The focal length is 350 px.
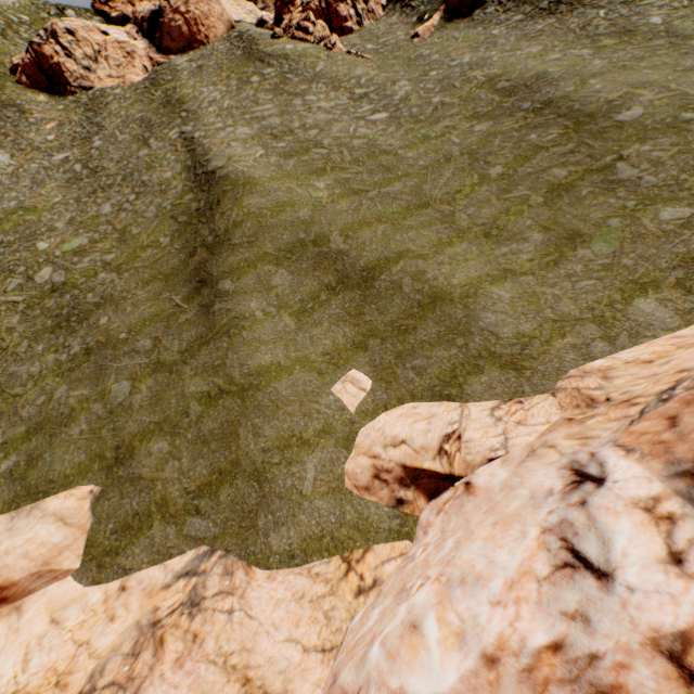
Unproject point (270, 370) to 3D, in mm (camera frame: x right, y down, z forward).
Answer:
(-2979, 909, 13523)

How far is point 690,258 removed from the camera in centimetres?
1168

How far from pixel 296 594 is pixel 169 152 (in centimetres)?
3037

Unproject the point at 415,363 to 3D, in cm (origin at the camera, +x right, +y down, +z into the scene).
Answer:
(250, 61, 1259)

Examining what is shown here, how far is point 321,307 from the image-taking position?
50.2 feet

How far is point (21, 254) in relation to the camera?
23.5 meters

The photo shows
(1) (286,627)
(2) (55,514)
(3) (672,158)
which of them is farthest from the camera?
(3) (672,158)

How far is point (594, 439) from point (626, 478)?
1.87 m

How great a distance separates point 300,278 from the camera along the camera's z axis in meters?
16.3

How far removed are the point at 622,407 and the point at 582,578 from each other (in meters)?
4.71

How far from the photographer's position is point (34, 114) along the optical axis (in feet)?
115

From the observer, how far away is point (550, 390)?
34.8 ft

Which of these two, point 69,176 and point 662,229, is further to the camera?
point 69,176

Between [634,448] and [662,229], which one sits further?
[662,229]

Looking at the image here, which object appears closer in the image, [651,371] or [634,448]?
[634,448]

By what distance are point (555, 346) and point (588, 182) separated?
352 inches

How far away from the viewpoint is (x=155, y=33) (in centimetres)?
4000

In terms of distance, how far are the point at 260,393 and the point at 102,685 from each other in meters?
8.12

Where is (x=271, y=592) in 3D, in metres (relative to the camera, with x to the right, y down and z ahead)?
(-1.97, 6.41, 9.06)

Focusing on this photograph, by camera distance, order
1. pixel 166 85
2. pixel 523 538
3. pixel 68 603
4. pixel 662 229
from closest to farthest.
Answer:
pixel 523 538 < pixel 68 603 < pixel 662 229 < pixel 166 85

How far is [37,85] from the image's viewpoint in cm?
3866

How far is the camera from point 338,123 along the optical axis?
82.2 feet

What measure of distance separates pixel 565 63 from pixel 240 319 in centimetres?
2531
